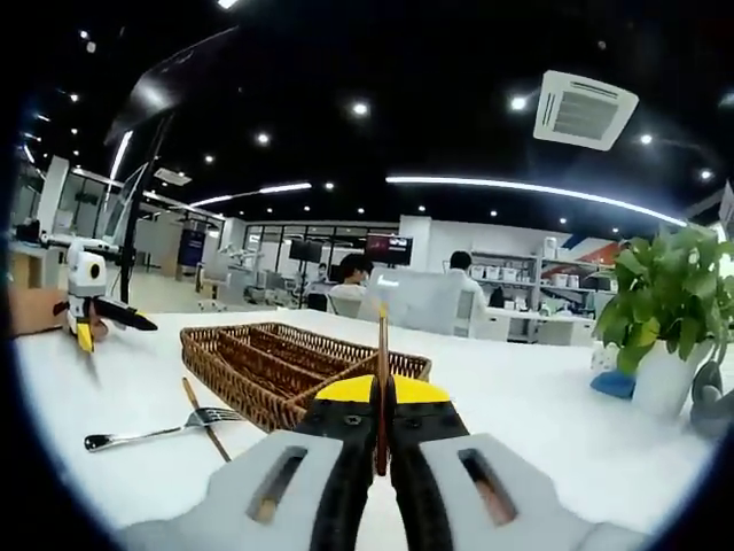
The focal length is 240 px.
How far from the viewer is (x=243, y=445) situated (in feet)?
0.506

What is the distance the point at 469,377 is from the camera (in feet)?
1.460

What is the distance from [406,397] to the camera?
0.089 m

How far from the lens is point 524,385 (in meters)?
0.387

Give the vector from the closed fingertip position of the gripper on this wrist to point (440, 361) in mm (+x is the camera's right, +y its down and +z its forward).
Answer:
(139, 175, 427)

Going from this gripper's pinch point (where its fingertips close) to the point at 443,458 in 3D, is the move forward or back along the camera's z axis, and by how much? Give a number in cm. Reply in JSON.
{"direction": "back", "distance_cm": 7.9}

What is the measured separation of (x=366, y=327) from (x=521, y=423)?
680 mm

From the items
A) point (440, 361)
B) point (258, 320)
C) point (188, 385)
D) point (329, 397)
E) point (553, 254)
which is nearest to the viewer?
point (329, 397)

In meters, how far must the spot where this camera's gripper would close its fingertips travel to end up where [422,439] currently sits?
0.067

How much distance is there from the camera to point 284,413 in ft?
0.590

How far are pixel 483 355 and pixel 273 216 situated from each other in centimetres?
562.1

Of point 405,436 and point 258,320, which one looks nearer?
point 405,436

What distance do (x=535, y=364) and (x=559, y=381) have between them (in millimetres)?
147

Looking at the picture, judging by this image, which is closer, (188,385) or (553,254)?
(188,385)

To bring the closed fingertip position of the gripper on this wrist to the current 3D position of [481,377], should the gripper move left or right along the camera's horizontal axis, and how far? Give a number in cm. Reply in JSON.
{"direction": "right", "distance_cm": 20.3}

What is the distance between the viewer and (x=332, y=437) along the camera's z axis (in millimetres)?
60

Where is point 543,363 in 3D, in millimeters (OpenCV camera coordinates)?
(459, 270, 530)

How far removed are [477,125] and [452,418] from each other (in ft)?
9.063

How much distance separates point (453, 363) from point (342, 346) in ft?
0.928

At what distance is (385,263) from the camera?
2980mm

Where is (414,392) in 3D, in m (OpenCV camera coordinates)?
(0.015, 0.053, 0.093)

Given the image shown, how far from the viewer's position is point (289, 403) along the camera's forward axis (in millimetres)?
183

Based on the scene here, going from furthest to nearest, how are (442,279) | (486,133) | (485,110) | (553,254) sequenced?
(553,254) → (486,133) → (485,110) → (442,279)

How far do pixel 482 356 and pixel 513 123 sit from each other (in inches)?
94.18

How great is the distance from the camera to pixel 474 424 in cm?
25.6

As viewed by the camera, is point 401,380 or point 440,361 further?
point 440,361

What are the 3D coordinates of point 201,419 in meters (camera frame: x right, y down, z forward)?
(-0.173, 0.147, 0.150)
